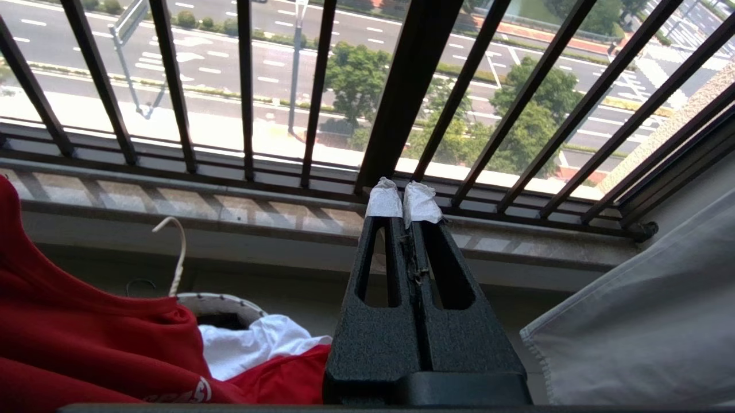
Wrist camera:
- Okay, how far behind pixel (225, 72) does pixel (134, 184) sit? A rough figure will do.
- 147 millimeters.
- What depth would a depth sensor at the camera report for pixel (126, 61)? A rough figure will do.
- 682 millimeters.
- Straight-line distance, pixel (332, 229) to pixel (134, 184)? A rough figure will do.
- 476 millimeters.
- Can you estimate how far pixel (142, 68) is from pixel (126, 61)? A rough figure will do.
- 27 millimeters.
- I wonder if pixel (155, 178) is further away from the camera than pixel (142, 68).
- Yep.
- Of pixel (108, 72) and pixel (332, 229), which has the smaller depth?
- Pixel (108, 72).
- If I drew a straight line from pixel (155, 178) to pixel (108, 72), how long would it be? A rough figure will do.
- 249 millimeters.
